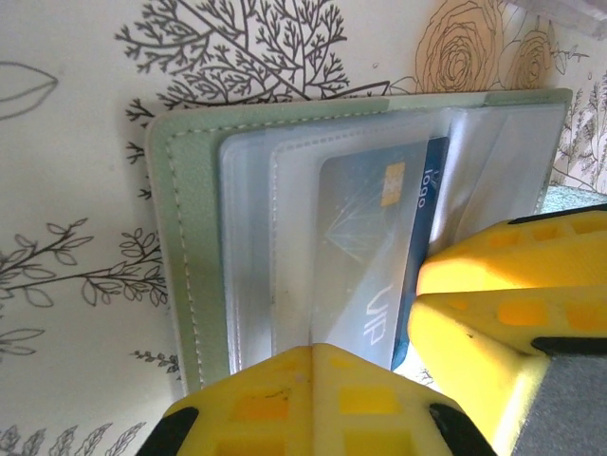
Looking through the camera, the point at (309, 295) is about 0.094 metres away.
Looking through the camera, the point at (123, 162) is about 0.065 metres away.
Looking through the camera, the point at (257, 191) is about 0.077 metres away.
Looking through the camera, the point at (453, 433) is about 0.056 metres away.
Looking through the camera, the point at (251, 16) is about 0.068 metres away.
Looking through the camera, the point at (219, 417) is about 0.062 metres away.
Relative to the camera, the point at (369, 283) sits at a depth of 0.108 metres.
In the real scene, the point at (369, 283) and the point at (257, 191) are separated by 0.048 metres, point to point.
